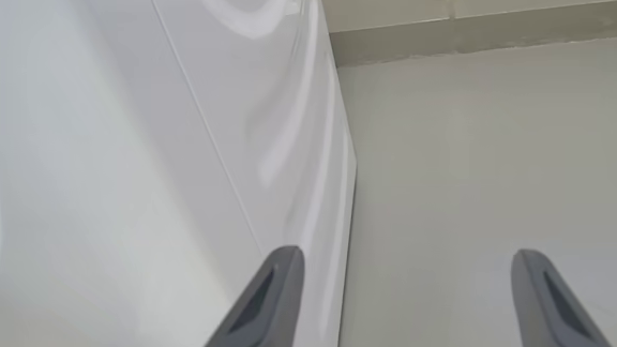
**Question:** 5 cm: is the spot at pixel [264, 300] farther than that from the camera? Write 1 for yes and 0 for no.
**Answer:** 1

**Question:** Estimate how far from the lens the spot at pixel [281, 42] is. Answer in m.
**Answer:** 0.440 m

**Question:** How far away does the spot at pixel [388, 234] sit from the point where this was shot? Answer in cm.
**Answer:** 66.5 cm

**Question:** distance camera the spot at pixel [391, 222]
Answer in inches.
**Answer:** 26.8 in

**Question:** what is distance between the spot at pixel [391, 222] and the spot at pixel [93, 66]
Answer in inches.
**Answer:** 20.0 in

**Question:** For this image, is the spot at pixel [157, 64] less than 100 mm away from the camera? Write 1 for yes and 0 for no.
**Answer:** 0

